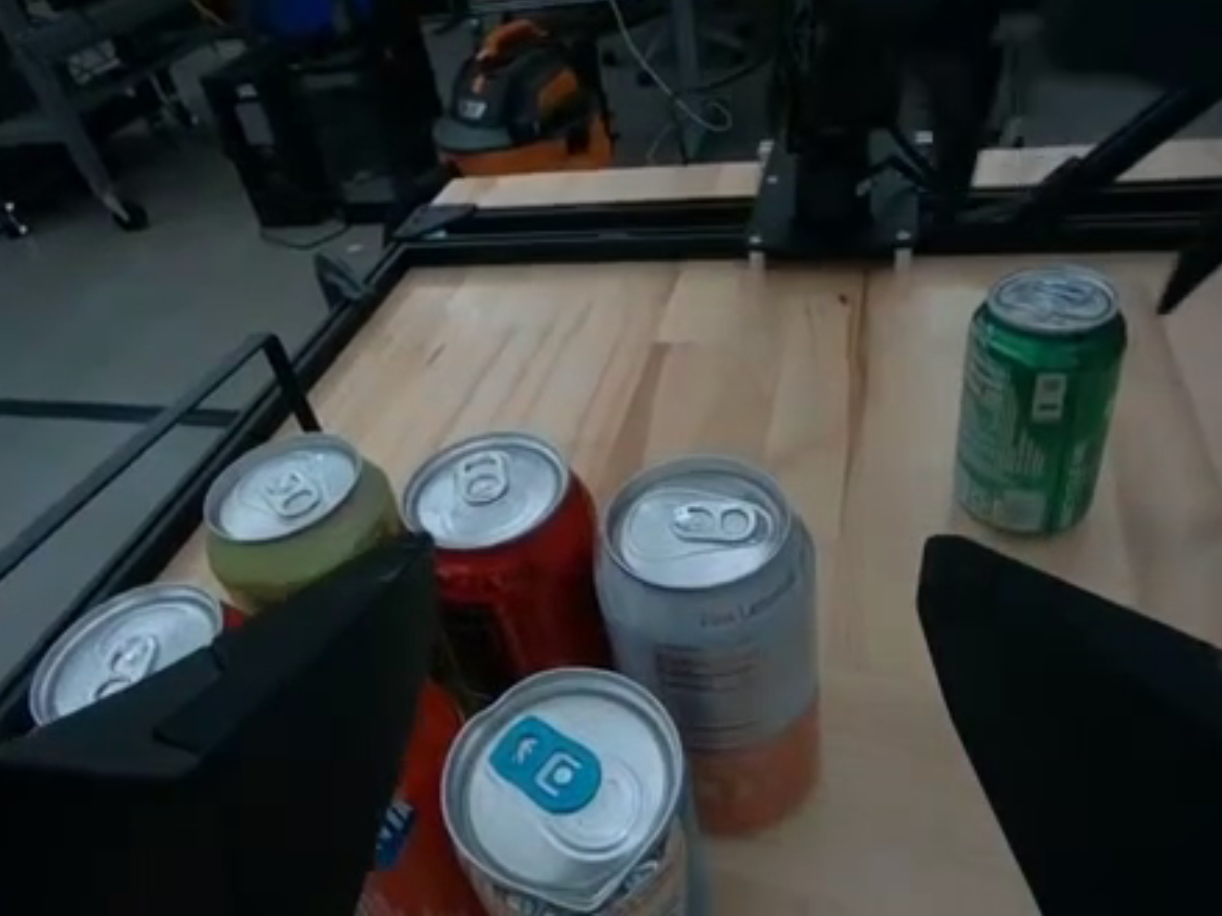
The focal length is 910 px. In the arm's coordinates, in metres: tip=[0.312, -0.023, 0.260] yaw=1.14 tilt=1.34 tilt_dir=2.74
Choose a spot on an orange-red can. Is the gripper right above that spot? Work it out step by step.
Orange-red can: at (405, 875)
Where the gripper would land: below the picture
Error right in the picture ≈ -0.077 m
Error up in the picture ≈ 0.040 m
Picture right, in the arm's axes = (cos(yaw), sin(yaw)) = (cos(1.14), sin(1.14)) = (0.418, 0.909)
Picture up, in the arm's axes = (-sin(yaw), cos(yaw)) = (-0.909, 0.418)
Move = error right × picture right + error up × picture up = -0.077 × (0.418, 0.909) + 0.040 × (-0.909, 0.418) = (-0.069, -0.053) m
Goal = tip + move = (0.312, -0.023) + (-0.069, -0.053) = (0.243, -0.076) m
Length of the move = √((-0.069)² + (-0.053)²) = 0.087 m
Lined up (within 0.02 m)? 0.087 ≥ 0.02, so no
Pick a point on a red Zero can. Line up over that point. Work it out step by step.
Red Zero can: at (496, 496)
Where the gripper would land: below the picture
Error right in the picture ≈ -0.058 m
Error up in the picture ≈ 0.144 m
Picture right, in the arm's axes = (cos(yaw), sin(yaw)) = (cos(1.14), sin(1.14)) = (0.418, 0.909)
Picture up, in the arm's axes = (-sin(yaw), cos(yaw)) = (-0.909, 0.418)
Move = error right × picture right + error up × picture up = -0.058 × (0.418, 0.909) + 0.144 × (-0.909, 0.418) = (-0.155, 0.007) m
Goal = tip + move = (0.312, -0.023) + (-0.155, 0.007) = (0.157, -0.016) m
Length of the move = √((-0.155)² + 0.007²) = 0.155 m
Already lined up (within 0.02 m)? 0.155 ≥ 0.02, so no
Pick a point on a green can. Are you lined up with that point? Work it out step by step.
Green can: at (1048, 327)
Where the gripper would land: below the picture
Error right in the picture ≈ 0.158 m
Error up in the picture ≈ 0.251 m
Picture right, in the arm's axes = (cos(yaw), sin(yaw)) = (cos(1.14), sin(1.14)) = (0.418, 0.909)
Picture up, in the arm's axes = (-sin(yaw), cos(yaw)) = (-0.909, 0.418)
Move = error right × picture right + error up × picture up = 0.158 × (0.418, 0.909) + 0.251 × (-0.909, 0.418) = (-0.162, 0.249) m
Goal = tip + move = (0.312, -0.023) + (-0.162, 0.249) = (0.150, 0.226) m
Length of the move = √((-0.162)² + 0.249²) = 0.297 m
Lined up (within 0.02 m)? 0.297 ≥ 0.02, so no
